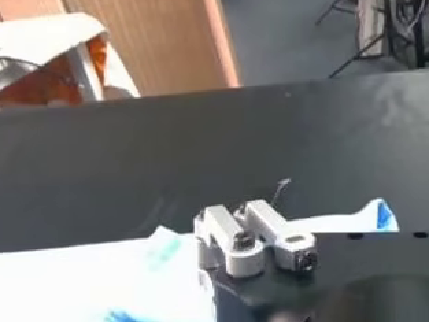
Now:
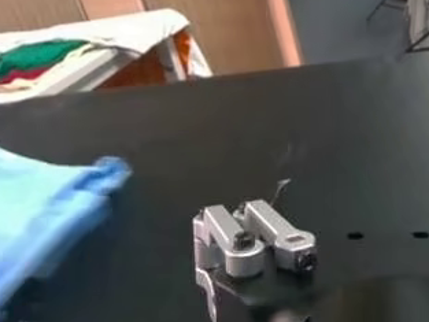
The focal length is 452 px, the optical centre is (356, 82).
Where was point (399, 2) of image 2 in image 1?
[350, 5]
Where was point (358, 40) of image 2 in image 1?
[306, 44]
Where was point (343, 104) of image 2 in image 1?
[236, 145]
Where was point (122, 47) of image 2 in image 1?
[14, 58]
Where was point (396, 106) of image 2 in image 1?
[295, 150]
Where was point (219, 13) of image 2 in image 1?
[151, 15]
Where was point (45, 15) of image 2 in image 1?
out of view
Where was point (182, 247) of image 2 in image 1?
out of view
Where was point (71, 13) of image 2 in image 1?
out of view
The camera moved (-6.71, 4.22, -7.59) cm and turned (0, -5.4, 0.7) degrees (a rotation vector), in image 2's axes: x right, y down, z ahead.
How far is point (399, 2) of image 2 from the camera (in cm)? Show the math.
Same point in image 1: (350, 5)
Lens distortion: small
Corrected for the turn = (350, 5) rotated by (0, 5.4, -0.7) degrees = (392, 5)
Disparity in x = 392 - 399 = -7 px, too small to triangulate
Depth by eye ≈ 383.4 cm
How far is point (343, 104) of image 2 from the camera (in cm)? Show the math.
Same point in image 1: (236, 145)
Lens distortion: small
Corrected for the turn = (236, 145) rotated by (0, 5.4, -0.7) degrees = (281, 145)
Disparity in x = 281 - 343 = -62 px
Pixels from centre = 281 - 356 = -75 px
Depth = (focal length · move right - pixels from centre · move ahead) / disparity = (452 · (-6.71) - (-75) · (-7.59)) / (-62) = (-3032.92 - 569.25) / (-62) = -3602.17 / (-62) = 58.1 cm
